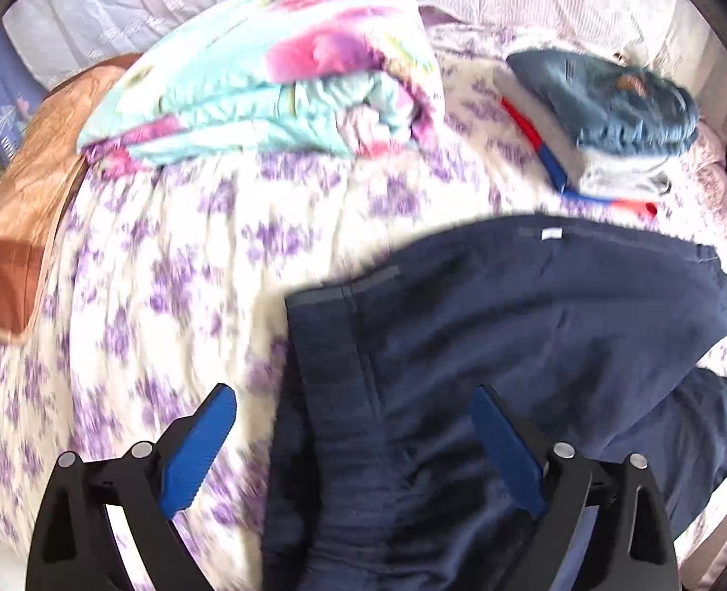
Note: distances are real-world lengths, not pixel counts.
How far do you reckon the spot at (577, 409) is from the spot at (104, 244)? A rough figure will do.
46 cm
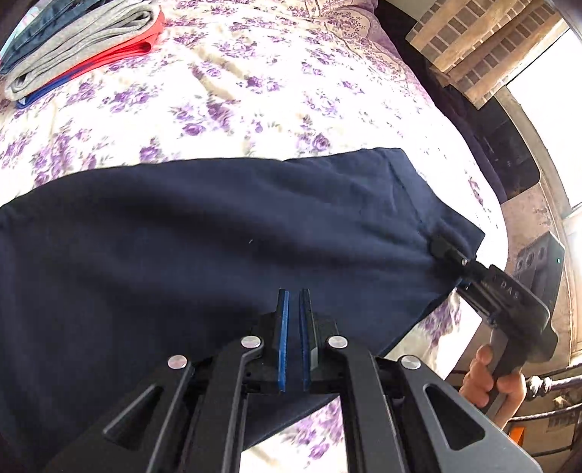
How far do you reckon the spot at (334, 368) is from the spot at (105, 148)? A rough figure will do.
22 cm
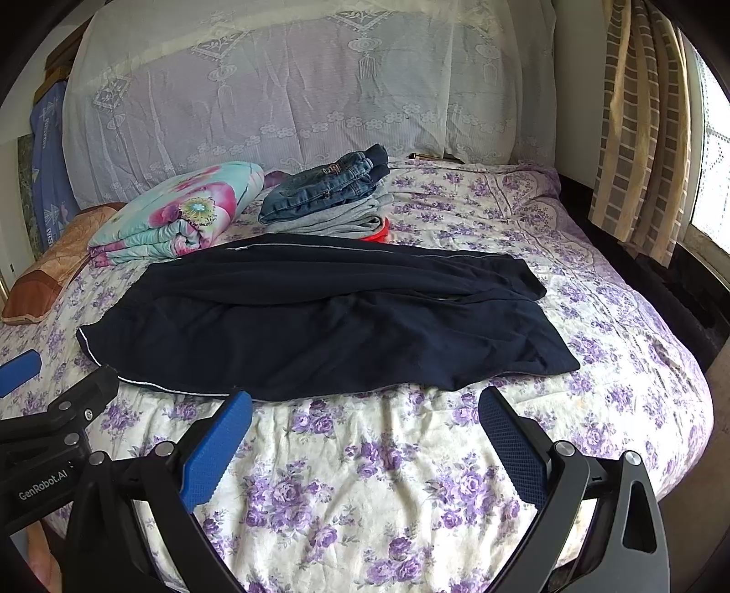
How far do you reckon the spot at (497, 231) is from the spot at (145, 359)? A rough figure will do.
80 cm
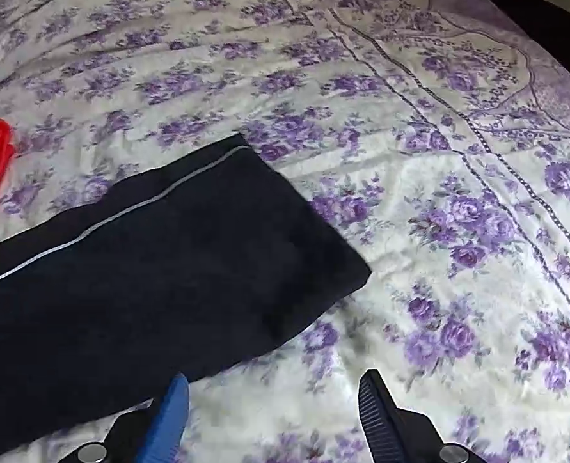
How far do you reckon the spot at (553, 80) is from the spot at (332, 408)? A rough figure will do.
41 cm
